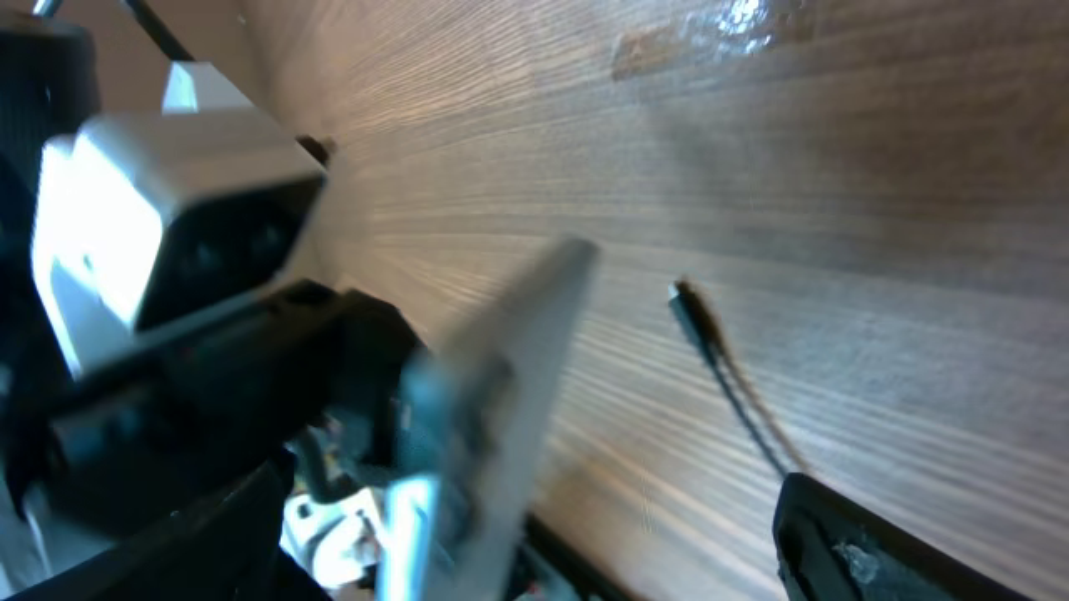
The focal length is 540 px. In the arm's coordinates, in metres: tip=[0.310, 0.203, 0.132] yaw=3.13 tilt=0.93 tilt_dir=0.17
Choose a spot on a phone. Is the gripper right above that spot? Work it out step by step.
Phone: pixel (503, 393)
Where the gripper would land: (528, 497)
Gap right in the image ~ -0.013 m
Gap up in the image ~ 0.012 m
Image right, in the arm's axes = (cos(yaw), sin(yaw)) = (cos(3.13), sin(3.13)) = (-1.000, 0.012)
Image up, in the arm's axes = (-sin(yaw), cos(yaw)) = (-0.012, -1.000)
Move = gap right * image right + gap up * image up = -0.013 * (-1.000, 0.012) + 0.012 * (-0.012, -1.000) = (0.013, -0.012) m
Target = tip + move = (0.310, 0.203) + (0.013, -0.012) = (0.323, 0.191) m
Distance to move = sqrt(0.013**2 + (-0.012)**2) = 0.018 m
Lined up (within 0.02 m)? 0.018 < 0.02, so yes
